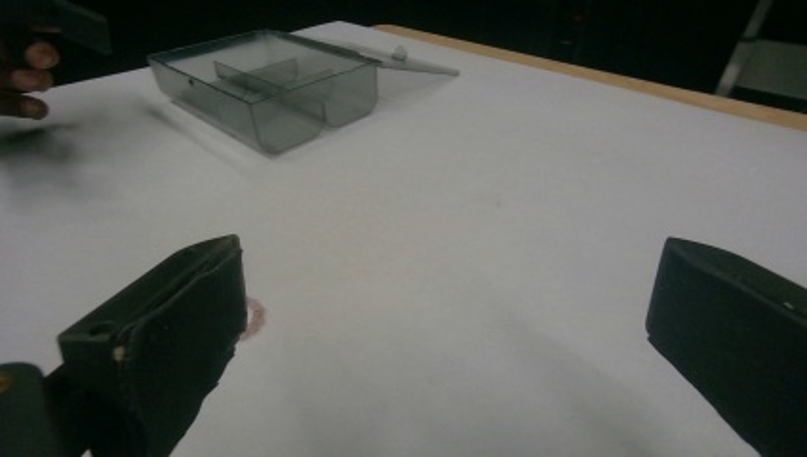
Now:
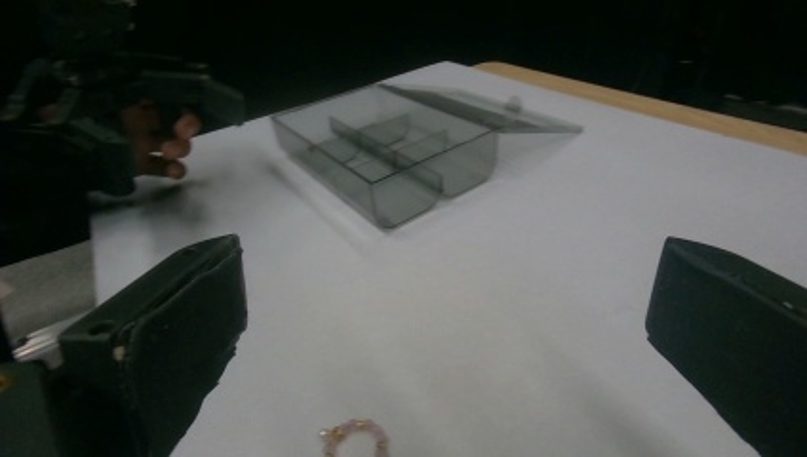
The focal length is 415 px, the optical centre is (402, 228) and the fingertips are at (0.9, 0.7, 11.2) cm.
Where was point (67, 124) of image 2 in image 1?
out of view
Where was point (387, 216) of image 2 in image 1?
[271, 142]
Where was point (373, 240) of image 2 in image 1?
[258, 166]
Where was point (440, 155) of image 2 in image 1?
[320, 81]
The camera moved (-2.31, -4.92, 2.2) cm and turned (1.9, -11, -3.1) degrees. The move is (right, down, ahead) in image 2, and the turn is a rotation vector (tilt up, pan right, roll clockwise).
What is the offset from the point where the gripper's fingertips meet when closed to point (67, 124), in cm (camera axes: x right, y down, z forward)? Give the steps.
Same point in image 1: out of view, so can't triangulate
Estimated depth ≈ 23.9 cm
Right of the camera ≈ -19.5 cm
Down from the camera ≈ -6.0 cm
Offset = (right, down, depth) - fingertips = (-19.5, -6.0, 23.9) - (0.9, 0.7, 11.2) = (-20.4, -6.7, 12.7) cm
Between the fingers? no
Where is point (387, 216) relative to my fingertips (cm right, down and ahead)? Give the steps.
Same point in image 1: (271, 142)
Lens distortion: small
Without the rotation = (271, 142) rotated by (-1.9, 11, 3.1) degrees = (359, 155)
Shift in y = 155 - 216 = -61 px
Pixels from centre = 155 - 228 = -73 px
Depth = (focal length · move down - pixels from centre · move ahead) / shift = (415 · (-4.92) - (-73) · 2.2) / (-61) = (-2041.8 - (-160.6)) / (-61) = -1881.2 / (-61) = 30.8 cm
Right of the camera = (x - centre x) · depth / focal length = (387 - 402) · 30.8 / 415 = -1.1 cm
Down from the camera = (y - centre y) · depth / focal length = (216 - 228) · 30.8 / 415 = -0.9 cm
Offset = (right, down, depth) - fingertips = (-1.1, -0.9, 30.8) - (0.9, 0.7, 11.2) = (-2.0, -1.6, 19.6) cm
Between the fingers? no
